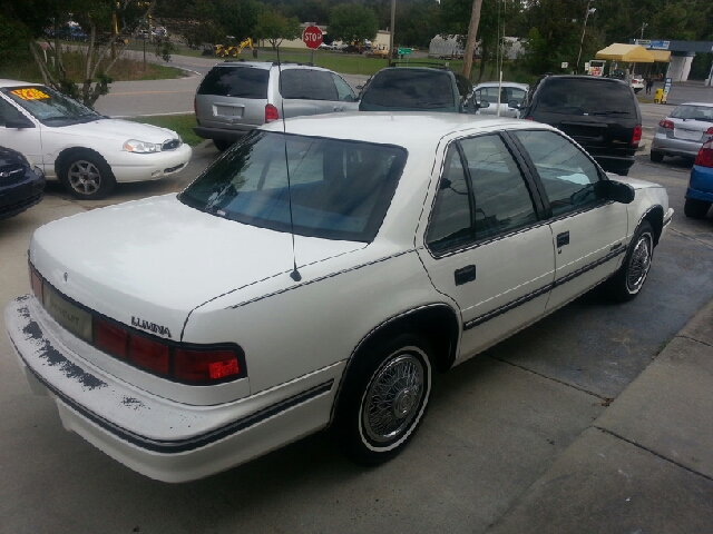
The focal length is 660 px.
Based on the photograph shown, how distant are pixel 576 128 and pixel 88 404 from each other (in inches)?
362

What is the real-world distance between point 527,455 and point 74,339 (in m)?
2.28

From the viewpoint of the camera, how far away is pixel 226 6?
15680 mm

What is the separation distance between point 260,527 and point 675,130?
1371 centimetres

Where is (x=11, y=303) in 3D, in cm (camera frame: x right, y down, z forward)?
(-179, 19, 344)

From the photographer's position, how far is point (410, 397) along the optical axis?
3.32m

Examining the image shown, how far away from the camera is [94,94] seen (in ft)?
43.4

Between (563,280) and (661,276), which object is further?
(661,276)

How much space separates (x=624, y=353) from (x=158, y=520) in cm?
334

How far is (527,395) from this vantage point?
13.3ft

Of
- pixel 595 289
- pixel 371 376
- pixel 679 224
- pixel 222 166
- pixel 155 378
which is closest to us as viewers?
pixel 155 378

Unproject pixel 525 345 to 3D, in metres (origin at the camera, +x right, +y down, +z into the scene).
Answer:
(1.21, 0.56, 4.77)

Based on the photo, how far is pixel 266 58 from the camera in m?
10.1

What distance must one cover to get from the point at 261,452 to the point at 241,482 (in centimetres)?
62

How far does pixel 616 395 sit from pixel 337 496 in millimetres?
1994

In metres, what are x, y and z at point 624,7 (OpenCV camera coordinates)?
(26.22, -25.46, 65.00)

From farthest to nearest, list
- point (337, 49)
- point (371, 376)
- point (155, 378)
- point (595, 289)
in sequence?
1. point (337, 49)
2. point (595, 289)
3. point (371, 376)
4. point (155, 378)

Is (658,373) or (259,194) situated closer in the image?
(259,194)

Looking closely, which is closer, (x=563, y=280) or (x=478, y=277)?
(x=478, y=277)

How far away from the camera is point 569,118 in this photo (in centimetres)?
1019

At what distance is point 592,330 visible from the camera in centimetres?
505

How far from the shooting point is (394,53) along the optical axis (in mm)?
41344

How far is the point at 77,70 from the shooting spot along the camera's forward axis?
72.1ft
